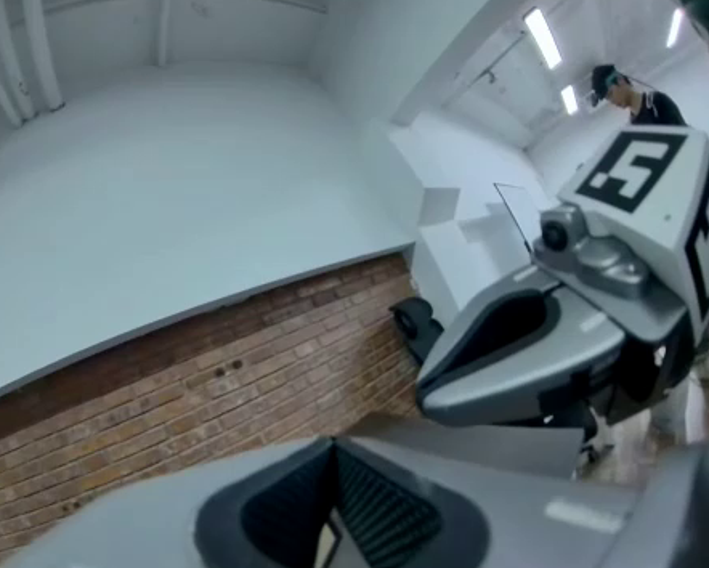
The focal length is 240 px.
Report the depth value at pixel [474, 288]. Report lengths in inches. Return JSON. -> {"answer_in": 54.2}
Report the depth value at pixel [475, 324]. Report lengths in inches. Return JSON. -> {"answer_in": 5.6}
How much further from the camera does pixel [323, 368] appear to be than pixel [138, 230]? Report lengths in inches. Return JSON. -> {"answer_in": 11.9}
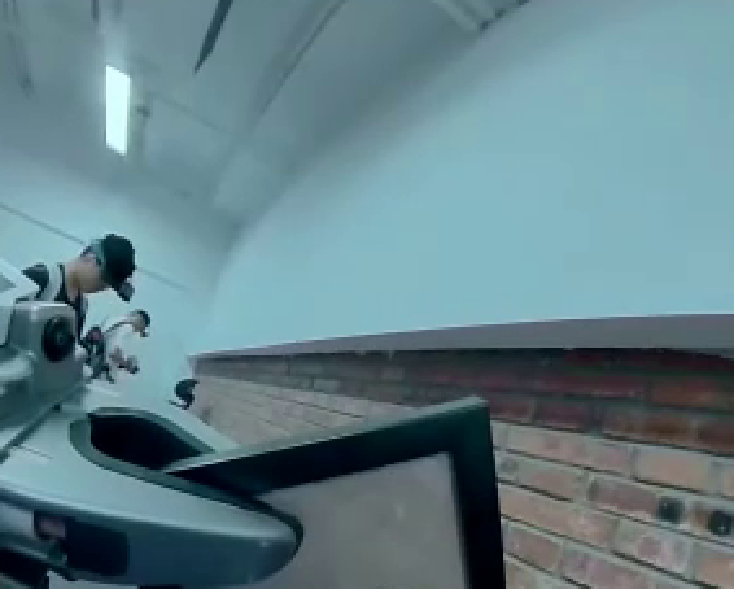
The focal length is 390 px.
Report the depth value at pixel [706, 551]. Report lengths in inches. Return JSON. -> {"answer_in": 12.3}
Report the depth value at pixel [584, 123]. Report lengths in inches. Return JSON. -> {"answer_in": 29.2}
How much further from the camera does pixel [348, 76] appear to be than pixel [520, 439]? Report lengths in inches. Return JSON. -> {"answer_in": 69.8}
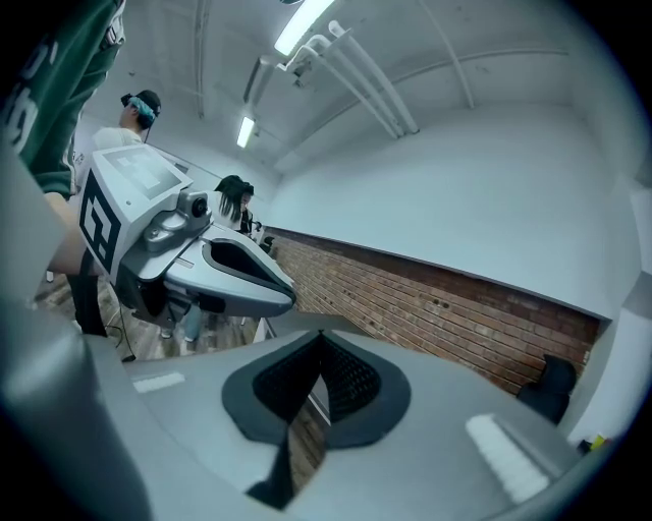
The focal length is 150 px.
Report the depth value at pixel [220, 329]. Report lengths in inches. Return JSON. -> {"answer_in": 59.3}
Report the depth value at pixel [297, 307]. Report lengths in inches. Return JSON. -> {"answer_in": 80.2}
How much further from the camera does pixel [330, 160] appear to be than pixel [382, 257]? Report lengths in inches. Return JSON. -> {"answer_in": 42.0}
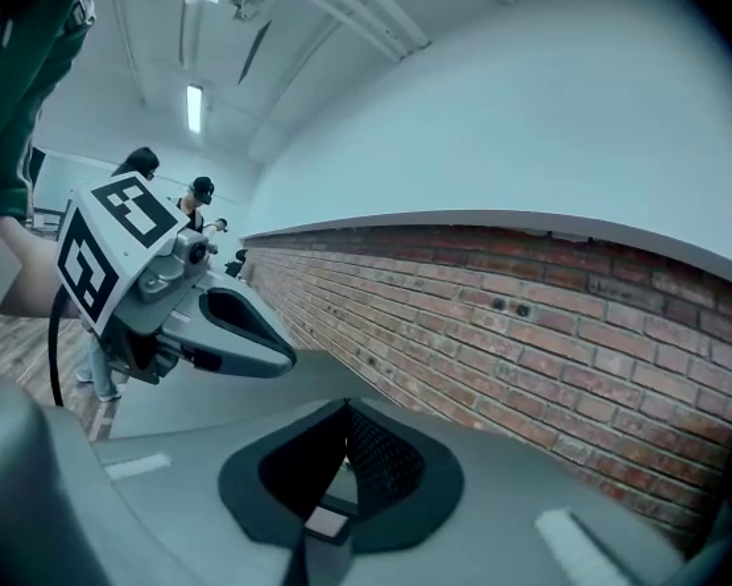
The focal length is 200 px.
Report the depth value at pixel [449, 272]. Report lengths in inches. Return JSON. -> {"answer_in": 26.6}
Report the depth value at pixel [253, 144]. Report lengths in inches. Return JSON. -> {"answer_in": 113.3}
